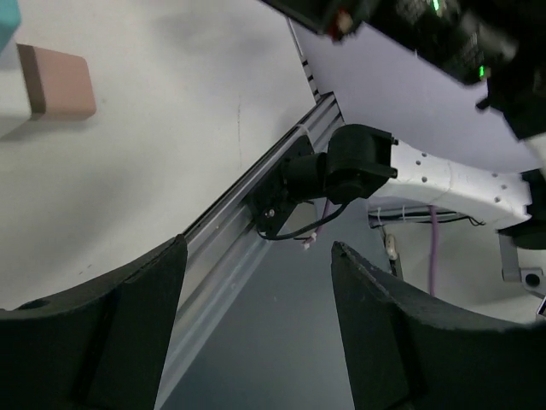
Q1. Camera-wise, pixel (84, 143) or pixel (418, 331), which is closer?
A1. pixel (418, 331)

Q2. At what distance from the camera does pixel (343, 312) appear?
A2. 124mm

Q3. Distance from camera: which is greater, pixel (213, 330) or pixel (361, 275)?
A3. pixel (213, 330)

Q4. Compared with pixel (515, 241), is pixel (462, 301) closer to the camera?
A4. no

